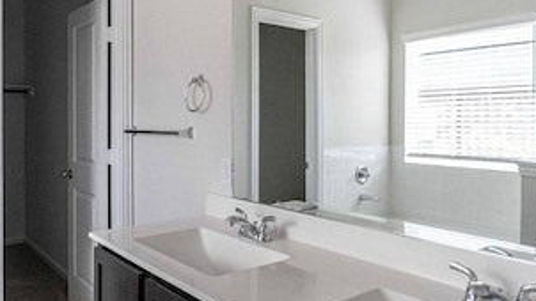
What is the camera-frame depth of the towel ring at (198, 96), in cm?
237.3
